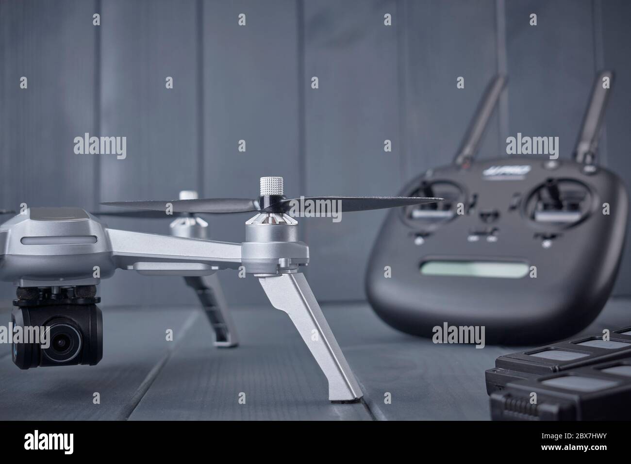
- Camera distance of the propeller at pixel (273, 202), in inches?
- 17.6 in.
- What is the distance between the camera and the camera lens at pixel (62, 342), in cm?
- 48.1 cm.
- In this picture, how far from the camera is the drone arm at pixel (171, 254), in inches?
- 18.7 in.
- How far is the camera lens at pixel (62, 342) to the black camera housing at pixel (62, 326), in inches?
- 0.4 in.
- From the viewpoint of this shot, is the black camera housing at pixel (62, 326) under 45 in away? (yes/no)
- Yes.
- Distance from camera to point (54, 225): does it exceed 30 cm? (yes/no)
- Yes.
